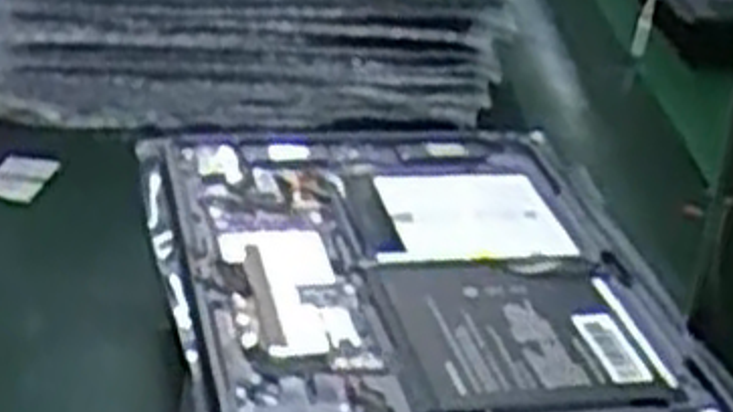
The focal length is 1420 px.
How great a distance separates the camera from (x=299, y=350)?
1.597ft

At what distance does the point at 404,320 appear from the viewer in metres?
0.507

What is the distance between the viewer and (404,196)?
1.981 ft

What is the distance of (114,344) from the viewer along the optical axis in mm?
568

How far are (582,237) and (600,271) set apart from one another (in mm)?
26

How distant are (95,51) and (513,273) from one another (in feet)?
1.063

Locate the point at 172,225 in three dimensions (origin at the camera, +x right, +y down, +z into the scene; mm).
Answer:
(-76, 7, 556)

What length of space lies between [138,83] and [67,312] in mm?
203

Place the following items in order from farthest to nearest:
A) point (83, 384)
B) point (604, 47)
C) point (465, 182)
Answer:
point (604, 47) → point (465, 182) → point (83, 384)

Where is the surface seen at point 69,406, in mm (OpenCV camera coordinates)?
(-110, 74, 530)

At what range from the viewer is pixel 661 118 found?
2.708 feet

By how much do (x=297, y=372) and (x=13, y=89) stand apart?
38.3cm

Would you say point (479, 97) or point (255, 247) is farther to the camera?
point (479, 97)

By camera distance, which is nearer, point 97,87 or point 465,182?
point 465,182

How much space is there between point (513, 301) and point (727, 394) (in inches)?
3.36

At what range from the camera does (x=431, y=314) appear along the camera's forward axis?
51.0 cm

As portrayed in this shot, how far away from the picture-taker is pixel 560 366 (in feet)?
1.583

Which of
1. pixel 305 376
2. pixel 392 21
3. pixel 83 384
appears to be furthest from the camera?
pixel 392 21

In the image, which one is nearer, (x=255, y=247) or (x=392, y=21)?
(x=255, y=247)

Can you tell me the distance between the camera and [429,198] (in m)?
0.608

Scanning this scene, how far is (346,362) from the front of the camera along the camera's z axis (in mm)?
474

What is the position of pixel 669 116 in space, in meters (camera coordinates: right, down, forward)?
(0.178, -0.053, 0.827)

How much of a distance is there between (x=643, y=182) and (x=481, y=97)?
0.104 metres
